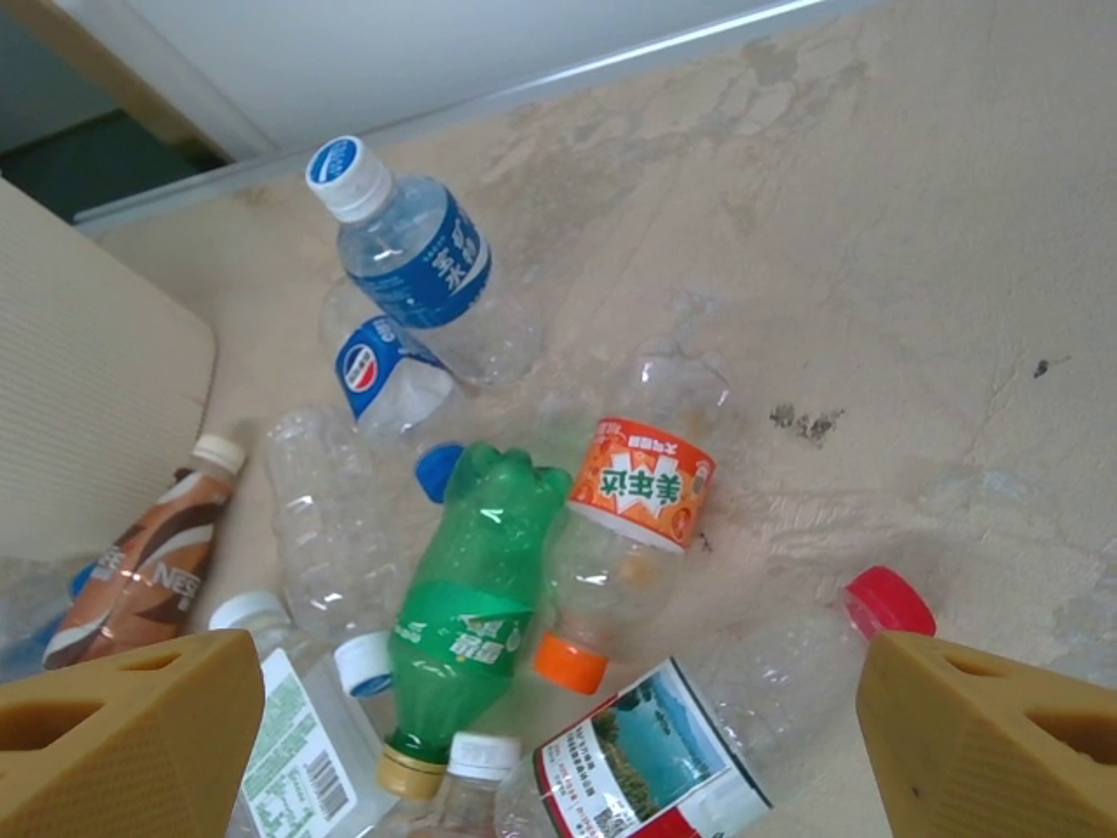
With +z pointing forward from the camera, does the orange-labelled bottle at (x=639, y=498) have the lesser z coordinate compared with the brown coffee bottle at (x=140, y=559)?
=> yes
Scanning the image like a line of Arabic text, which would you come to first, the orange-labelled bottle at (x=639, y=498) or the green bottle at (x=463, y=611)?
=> the orange-labelled bottle
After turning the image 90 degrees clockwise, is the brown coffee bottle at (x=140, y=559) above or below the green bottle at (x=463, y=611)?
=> above
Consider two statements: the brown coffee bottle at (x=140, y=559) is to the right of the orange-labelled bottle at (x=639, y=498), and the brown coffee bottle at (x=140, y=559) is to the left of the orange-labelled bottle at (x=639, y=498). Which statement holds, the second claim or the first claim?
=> the second claim
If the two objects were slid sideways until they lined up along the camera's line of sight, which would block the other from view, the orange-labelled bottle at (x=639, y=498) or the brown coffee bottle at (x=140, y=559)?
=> the orange-labelled bottle
